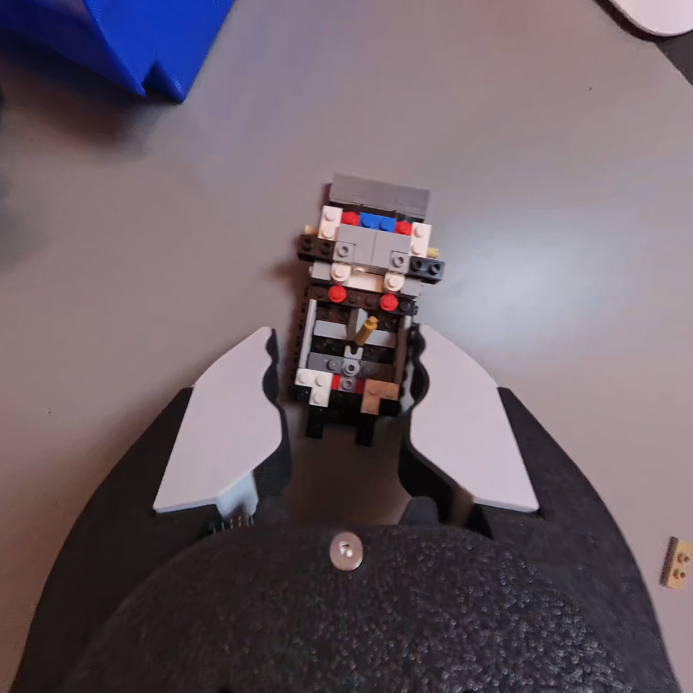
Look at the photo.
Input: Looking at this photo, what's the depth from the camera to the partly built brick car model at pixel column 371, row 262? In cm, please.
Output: About 12.5 centimetres from the camera.
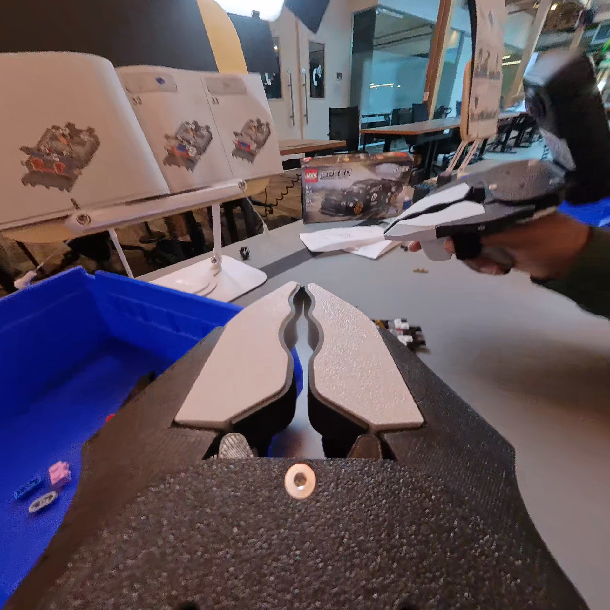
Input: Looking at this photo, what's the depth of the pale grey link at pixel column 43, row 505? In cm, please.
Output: About 19.1 centimetres from the camera.
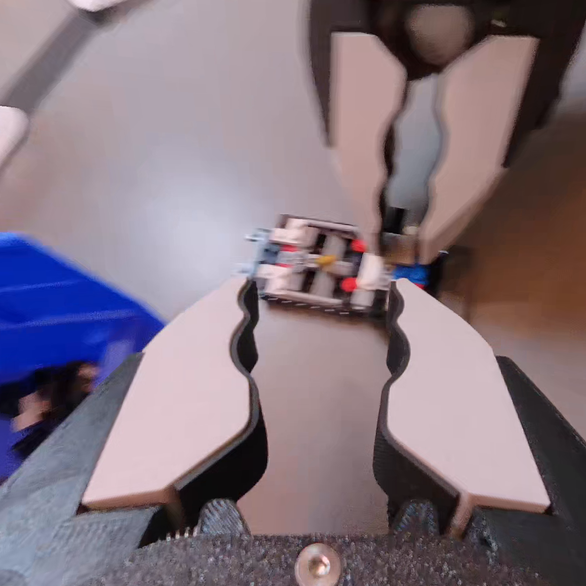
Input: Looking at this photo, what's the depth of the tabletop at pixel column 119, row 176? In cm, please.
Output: About 28.6 centimetres from the camera.
